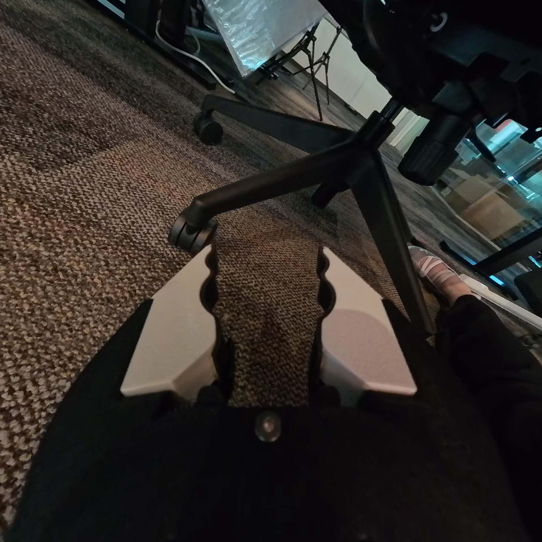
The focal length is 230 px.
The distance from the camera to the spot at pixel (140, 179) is 37.6 cm.
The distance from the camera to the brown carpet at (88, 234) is 27.3 cm.
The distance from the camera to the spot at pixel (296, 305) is 38.1 cm.
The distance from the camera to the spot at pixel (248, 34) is 87.1 cm.
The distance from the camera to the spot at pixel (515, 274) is 203.9 cm.
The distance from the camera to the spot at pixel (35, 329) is 19.8 cm.
